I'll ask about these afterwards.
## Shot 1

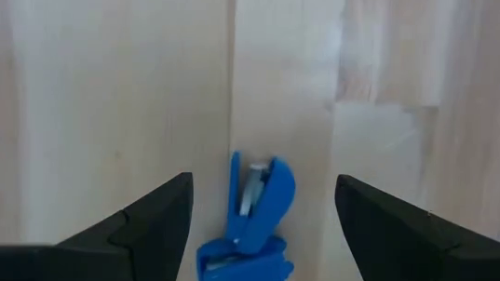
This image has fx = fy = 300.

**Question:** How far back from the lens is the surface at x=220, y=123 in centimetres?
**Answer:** 12.9 cm

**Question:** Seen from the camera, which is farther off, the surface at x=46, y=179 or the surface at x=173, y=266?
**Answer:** the surface at x=46, y=179

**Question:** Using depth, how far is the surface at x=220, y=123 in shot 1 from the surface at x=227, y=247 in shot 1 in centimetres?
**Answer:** 5.2 cm

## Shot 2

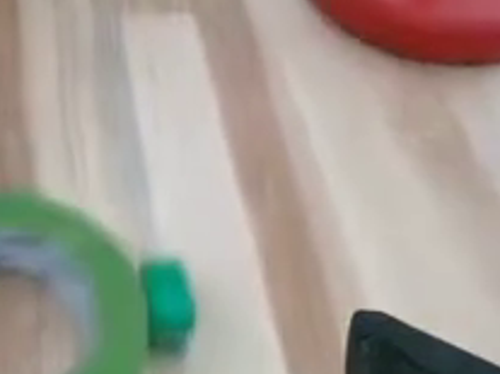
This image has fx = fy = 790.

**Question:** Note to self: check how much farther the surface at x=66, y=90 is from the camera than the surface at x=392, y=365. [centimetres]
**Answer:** 30.5 cm

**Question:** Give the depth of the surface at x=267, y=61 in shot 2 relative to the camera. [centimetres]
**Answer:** 45.1 cm

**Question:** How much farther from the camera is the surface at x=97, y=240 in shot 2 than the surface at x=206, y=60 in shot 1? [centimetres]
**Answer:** 18.7 cm

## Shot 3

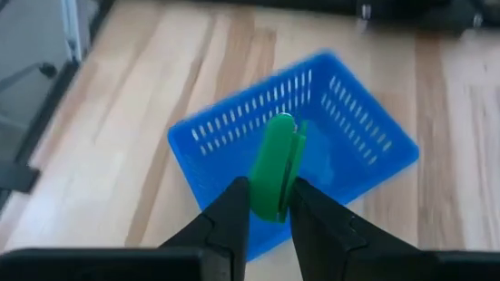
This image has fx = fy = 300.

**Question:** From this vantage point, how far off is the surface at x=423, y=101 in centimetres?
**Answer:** 28.5 cm

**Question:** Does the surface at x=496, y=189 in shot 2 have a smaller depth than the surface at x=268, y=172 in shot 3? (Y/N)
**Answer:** N

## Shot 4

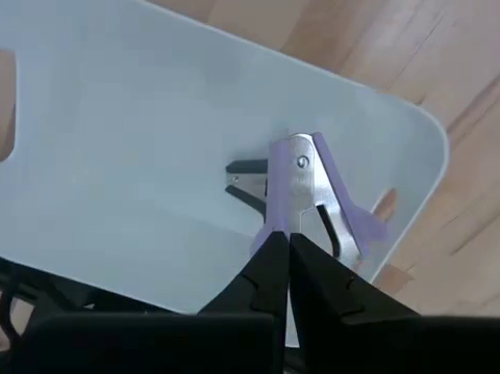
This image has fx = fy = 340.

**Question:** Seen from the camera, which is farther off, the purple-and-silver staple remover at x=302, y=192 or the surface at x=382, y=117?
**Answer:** the surface at x=382, y=117

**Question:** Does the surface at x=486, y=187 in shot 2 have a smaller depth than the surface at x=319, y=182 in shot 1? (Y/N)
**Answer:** N

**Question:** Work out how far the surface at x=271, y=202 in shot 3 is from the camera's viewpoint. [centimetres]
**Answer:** 10.5 cm

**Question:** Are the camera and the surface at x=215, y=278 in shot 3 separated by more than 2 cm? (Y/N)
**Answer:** Y

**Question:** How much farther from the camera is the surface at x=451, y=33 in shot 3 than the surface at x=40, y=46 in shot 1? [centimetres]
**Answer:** 19.3 cm

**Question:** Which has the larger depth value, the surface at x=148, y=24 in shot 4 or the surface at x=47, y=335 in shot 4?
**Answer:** the surface at x=148, y=24 in shot 4

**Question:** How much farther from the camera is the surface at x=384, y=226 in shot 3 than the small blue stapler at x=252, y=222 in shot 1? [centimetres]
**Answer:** 11.9 cm

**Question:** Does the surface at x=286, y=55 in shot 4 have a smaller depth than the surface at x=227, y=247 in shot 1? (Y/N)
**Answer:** N

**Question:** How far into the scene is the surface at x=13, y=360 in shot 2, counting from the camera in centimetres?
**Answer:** 29.4 cm

